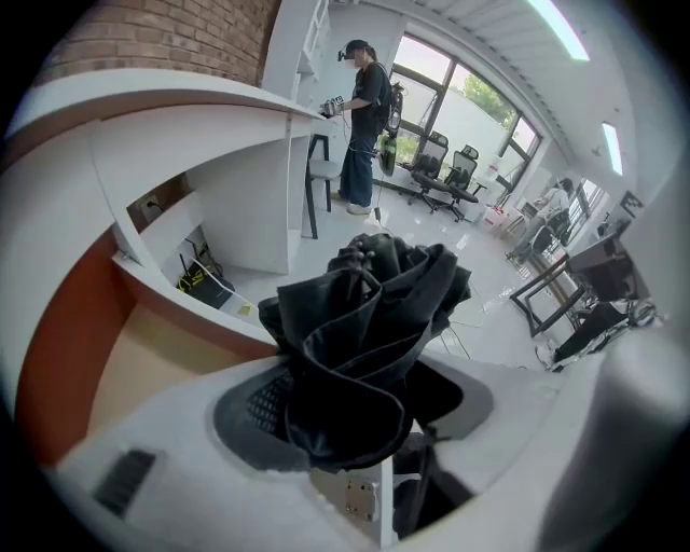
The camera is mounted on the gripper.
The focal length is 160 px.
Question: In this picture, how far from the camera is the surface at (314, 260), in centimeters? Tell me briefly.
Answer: The surface at (314, 260) is at a depth of 101.3 cm.

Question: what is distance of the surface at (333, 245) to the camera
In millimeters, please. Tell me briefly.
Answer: The depth of the surface at (333, 245) is 1161 mm.

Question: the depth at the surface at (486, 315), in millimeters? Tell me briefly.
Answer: In camera coordinates, the surface at (486, 315) has a depth of 1077 mm.

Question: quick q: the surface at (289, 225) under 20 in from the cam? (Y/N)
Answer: N

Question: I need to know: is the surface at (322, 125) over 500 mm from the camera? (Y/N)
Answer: Y

